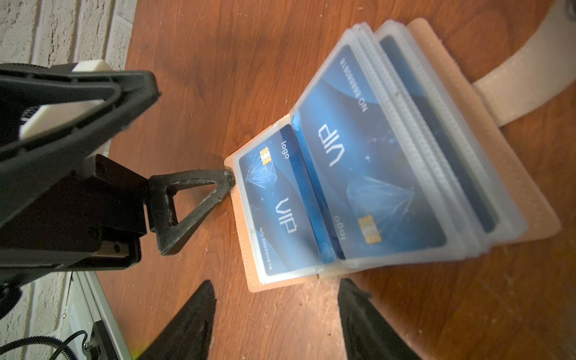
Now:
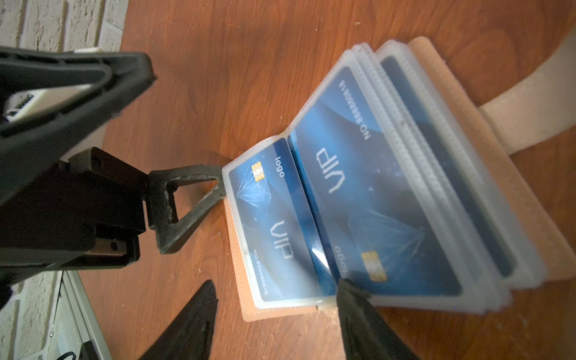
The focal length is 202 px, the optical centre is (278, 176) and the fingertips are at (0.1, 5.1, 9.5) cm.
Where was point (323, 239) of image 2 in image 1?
[323, 210]
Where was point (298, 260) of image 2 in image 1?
[301, 233]
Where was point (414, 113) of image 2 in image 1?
[409, 87]
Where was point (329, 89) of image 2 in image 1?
[331, 68]
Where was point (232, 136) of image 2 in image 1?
[239, 120]
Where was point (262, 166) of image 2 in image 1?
[269, 151]
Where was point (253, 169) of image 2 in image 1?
[261, 154]
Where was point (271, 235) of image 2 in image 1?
[276, 212]
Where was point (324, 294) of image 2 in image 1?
[324, 262]
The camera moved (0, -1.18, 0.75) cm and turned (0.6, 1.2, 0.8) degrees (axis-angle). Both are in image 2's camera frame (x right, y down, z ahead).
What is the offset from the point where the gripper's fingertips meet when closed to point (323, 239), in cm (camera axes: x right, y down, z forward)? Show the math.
In image 1: (323, 210)
Lens distortion: small, but non-square pixels can throw off triangulation
Depth ~ 10.1 cm
Right of the camera ~ 2.3 cm
Down from the camera ~ 2.9 cm
Offset = (right, down, depth) - fingertips = (2.3, 2.9, 10.1) - (0.1, 5.1, 9.5) = (2.2, -2.2, 0.6) cm
Would closing now pinch that exact spot? no
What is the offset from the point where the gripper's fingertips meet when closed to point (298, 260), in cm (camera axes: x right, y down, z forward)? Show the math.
In image 1: (301, 233)
Lens distortion: small
With the camera's turn undone = (301, 233) rotated by (-0.6, -1.2, -0.8) degrees = (298, 235)
Parallax in y = 235 - 260 = -25 px
Pixels from centre = 235 - 176 = 59 px
Depth = (focal length * move down - pixels from centre * move ahead) / parallax = (202 * (-1.18) - 59 * 0.75) / (-25) = (-238.36 - 44.25) / (-25) = -282.61 / (-25) = 11.3 cm
Right of the camera ~ 1.2 cm
Down from the camera ~ 4.4 cm
Offset = (right, down, depth) - fingertips = (1.2, 4.4, 11.3) - (0.1, 5.1, 9.5) = (1.1, -0.7, 1.8) cm
Would closing now pinch that exact spot? no
